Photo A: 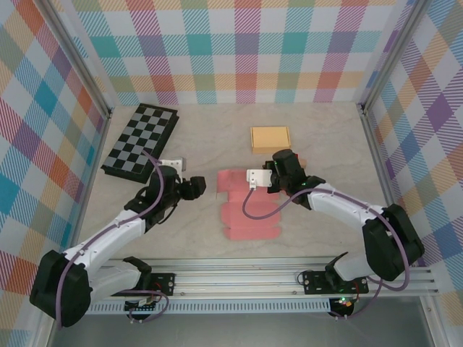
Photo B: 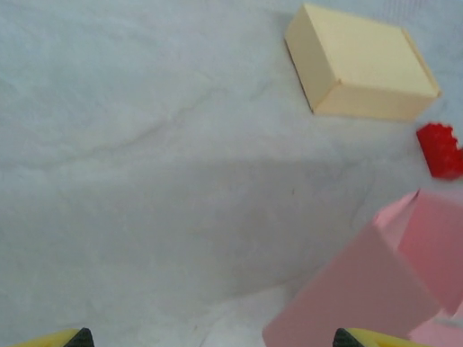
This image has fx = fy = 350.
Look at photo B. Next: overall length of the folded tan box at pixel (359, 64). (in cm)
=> 17.2 cm
